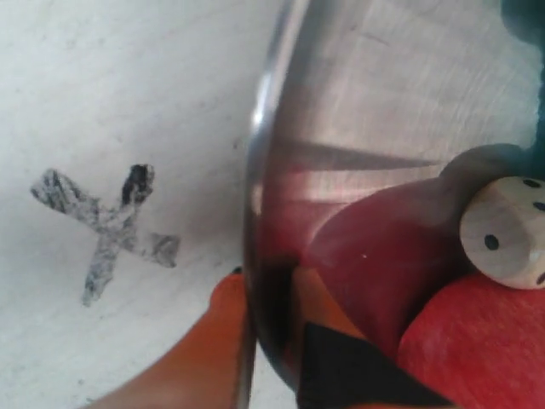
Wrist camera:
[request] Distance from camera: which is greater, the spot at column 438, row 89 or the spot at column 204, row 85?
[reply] spot at column 438, row 89
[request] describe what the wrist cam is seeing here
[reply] A close-up of a shiny metal bowl holding a red object and a pale round piece with dark dots, on a whitish surface with a dark X mark, with orange and black gripper tips at the rim.
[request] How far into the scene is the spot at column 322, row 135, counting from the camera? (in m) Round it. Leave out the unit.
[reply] 0.13
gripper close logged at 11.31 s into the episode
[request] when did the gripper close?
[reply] 11.31 s into the episode
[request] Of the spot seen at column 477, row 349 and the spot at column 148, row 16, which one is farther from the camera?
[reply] spot seen at column 477, row 349
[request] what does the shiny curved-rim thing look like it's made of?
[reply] Shiny metal, probably steel
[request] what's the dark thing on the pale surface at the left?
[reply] It's an X-shaped mark, dark and patchy.
